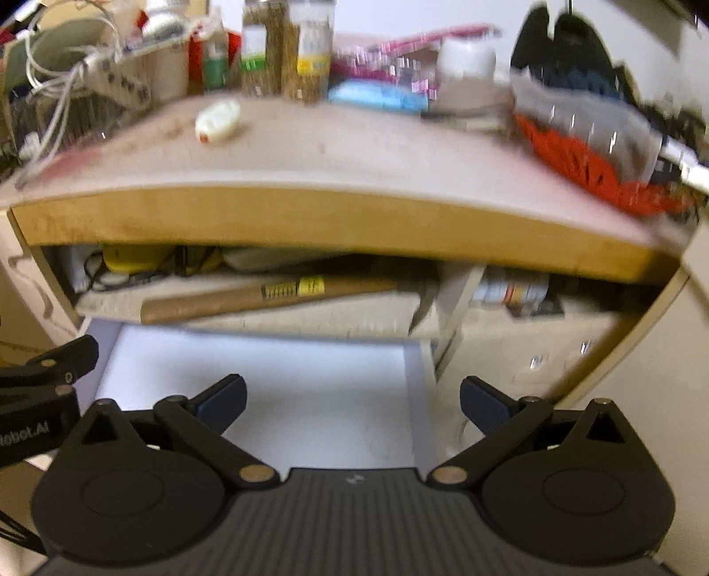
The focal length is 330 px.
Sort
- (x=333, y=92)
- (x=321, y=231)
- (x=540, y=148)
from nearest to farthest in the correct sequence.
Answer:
(x=321, y=231) → (x=540, y=148) → (x=333, y=92)

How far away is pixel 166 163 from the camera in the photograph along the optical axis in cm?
20.4

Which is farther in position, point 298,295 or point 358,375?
point 358,375

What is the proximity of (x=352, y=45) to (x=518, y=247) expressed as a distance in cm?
36.9

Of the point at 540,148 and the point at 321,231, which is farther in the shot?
the point at 540,148

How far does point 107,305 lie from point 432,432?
1.270 feet

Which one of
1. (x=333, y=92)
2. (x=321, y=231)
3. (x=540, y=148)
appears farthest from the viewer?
(x=333, y=92)

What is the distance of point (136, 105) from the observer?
27.8 centimetres

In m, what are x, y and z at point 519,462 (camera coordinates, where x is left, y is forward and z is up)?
(-0.034, 0.055, -0.033)

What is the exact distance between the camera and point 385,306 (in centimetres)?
36.1

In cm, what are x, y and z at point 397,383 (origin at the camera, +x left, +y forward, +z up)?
(-5.3, 39.5, -10.2)

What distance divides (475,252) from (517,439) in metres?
0.196

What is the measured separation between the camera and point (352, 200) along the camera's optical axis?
207 millimetres

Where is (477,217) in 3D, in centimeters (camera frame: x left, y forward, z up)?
(-8.7, 21.6, 5.8)

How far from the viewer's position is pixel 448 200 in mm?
207

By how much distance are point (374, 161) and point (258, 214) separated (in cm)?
9.1

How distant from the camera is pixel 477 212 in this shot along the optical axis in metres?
0.213

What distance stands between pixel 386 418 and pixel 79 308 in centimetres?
40.3

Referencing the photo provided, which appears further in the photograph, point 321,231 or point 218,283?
point 218,283

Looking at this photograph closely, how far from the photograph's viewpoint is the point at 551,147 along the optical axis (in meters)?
0.255

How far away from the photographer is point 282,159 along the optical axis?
0.212 meters

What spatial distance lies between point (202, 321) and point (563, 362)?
1.406 ft

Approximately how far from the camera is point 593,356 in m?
0.341
